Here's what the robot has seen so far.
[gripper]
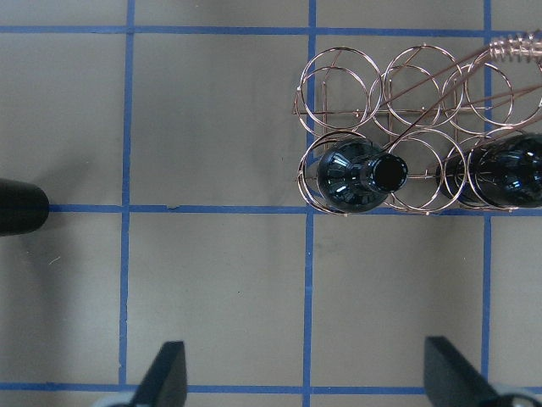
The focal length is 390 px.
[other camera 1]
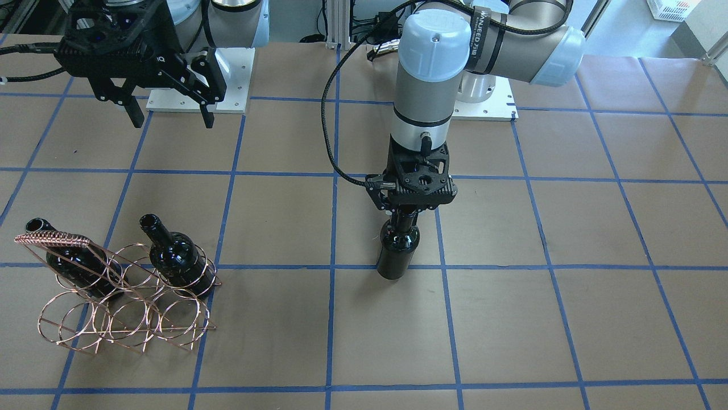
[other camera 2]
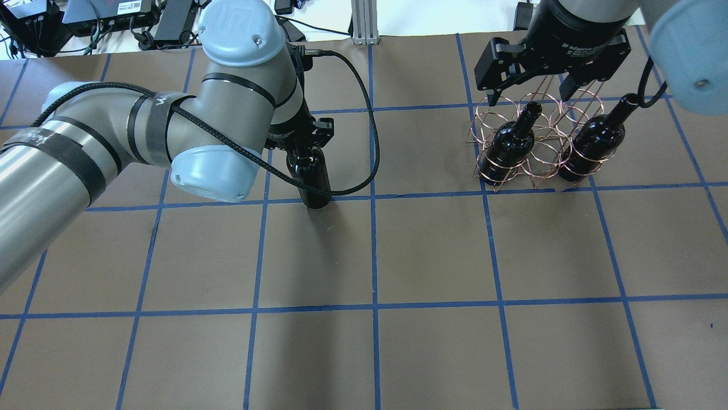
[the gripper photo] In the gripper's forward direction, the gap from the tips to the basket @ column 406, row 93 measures 0.381 m.
